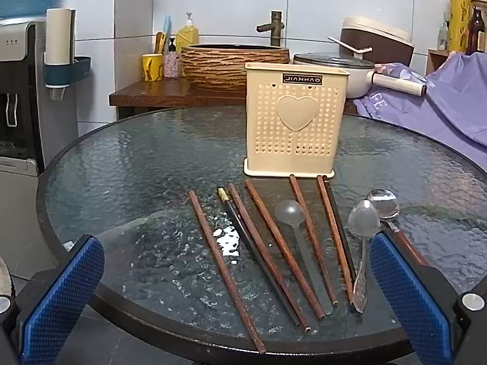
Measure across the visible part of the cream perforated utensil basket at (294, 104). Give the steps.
True span ≈ 13.1 cm
Edge pixels: (247, 118), (340, 123)
Apparent span = √((340 − 247)² + (123 − 118)²) = 93 px
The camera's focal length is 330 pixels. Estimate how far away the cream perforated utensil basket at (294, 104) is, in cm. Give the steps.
Depth = focal length × true span ÷ apparent span = 330 × 13.1 ÷ 93 = 46.5 cm
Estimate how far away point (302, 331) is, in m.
0.213
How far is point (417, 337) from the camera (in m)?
0.068
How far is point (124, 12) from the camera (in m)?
1.074
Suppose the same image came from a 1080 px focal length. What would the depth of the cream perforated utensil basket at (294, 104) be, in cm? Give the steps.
Depth = focal length × true span ÷ apparent span = 1080 × 13.1 ÷ 93 = 152.1 cm
